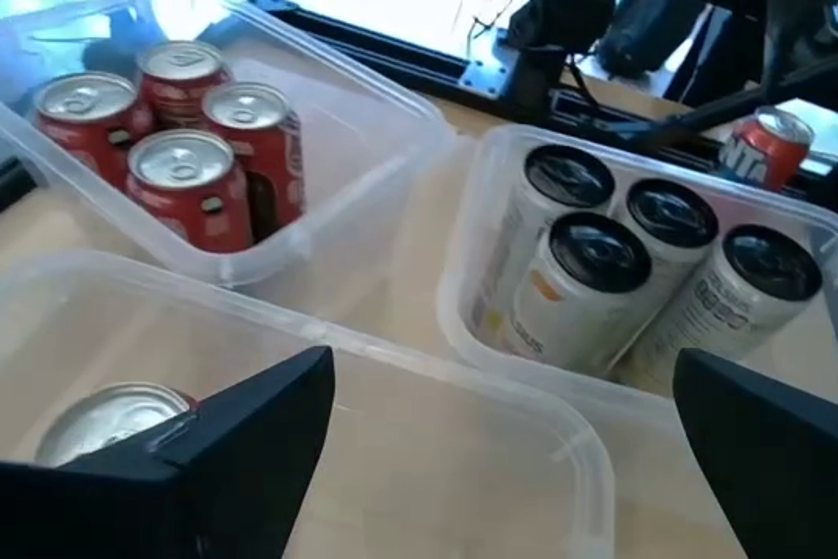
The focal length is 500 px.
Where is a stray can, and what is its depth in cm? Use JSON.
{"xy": [764, 143], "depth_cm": 48.2}
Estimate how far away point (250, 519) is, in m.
0.074
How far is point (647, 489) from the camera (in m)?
0.351
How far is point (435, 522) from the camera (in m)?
0.313
